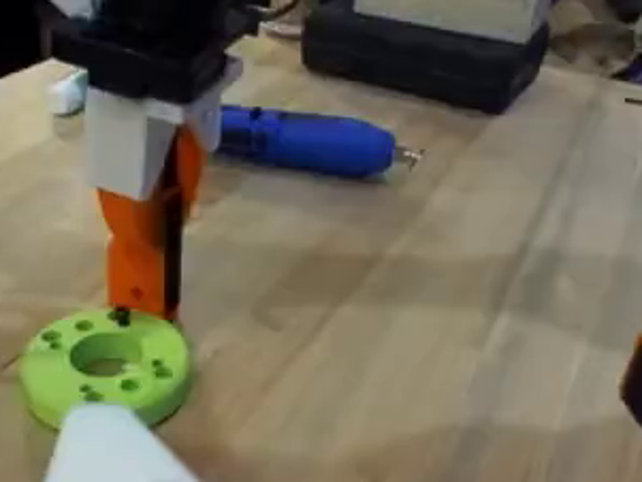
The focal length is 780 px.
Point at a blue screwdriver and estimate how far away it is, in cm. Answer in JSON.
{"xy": [325, 143], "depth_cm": 62.0}
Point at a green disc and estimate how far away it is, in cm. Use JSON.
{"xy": [97, 361], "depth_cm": 42.9}
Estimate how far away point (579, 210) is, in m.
0.621
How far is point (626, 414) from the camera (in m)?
0.428
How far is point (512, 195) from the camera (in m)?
0.635
